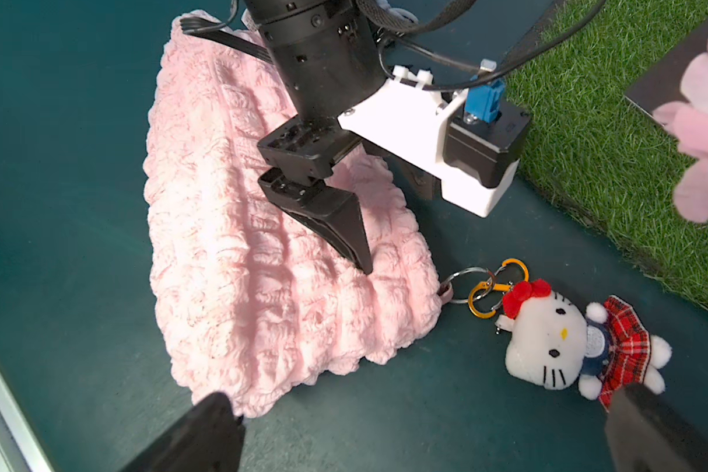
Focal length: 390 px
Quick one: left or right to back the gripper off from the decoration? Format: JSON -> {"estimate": "left"}
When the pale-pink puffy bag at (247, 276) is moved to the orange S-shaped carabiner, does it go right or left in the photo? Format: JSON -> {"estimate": "right"}
